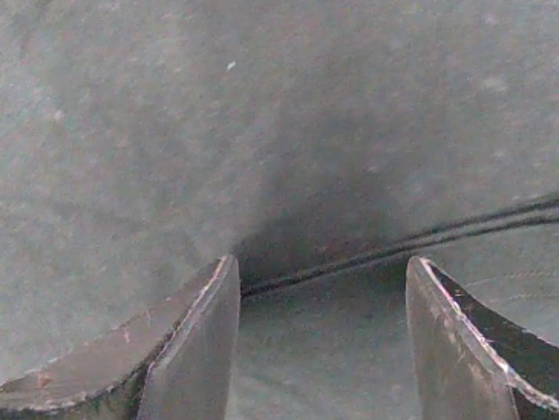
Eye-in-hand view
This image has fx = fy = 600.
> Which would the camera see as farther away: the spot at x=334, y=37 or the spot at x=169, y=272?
the spot at x=169, y=272
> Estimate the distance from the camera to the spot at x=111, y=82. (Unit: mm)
139 mm
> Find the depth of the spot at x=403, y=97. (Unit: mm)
134 mm
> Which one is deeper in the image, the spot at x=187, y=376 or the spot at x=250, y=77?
the spot at x=250, y=77
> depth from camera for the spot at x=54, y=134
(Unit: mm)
145 mm
